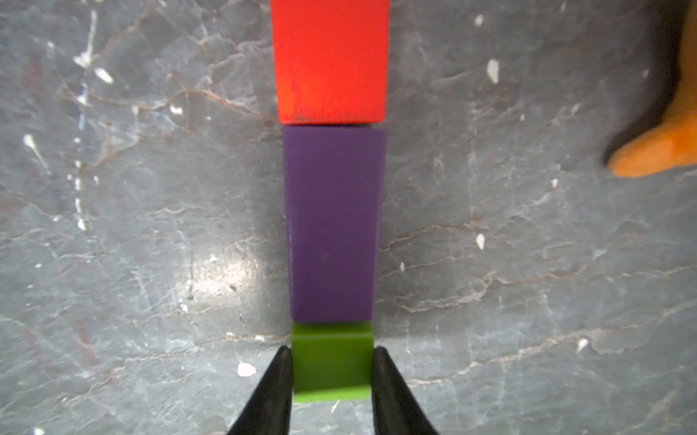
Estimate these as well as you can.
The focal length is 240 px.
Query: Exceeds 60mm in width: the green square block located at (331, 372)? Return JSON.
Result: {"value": false}
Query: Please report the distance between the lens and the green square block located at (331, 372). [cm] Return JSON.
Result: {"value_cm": 9}
